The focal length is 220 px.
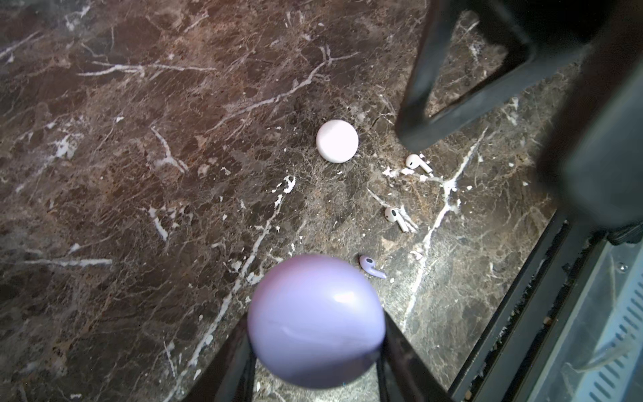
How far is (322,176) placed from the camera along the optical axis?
0.269 meters

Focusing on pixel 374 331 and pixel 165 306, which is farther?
pixel 165 306

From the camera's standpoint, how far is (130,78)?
0.945 ft

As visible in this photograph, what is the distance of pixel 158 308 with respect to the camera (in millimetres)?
223

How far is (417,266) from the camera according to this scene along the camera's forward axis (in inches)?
9.75

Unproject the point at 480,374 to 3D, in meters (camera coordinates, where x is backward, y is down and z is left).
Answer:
(-0.226, 0.169, -0.165)

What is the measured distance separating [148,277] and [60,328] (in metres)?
0.084

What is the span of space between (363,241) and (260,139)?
0.167 m

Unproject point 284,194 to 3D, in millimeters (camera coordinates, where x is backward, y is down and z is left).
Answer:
(-260, 0, 36)

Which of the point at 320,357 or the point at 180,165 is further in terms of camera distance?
the point at 180,165

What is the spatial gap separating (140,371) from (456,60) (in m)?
0.508

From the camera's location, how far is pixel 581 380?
226mm

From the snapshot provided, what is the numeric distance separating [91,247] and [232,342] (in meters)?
0.257

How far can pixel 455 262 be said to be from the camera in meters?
0.251

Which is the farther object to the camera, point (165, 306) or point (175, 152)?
point (175, 152)

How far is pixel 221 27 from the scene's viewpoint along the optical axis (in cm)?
31.7

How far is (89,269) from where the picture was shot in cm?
22.8
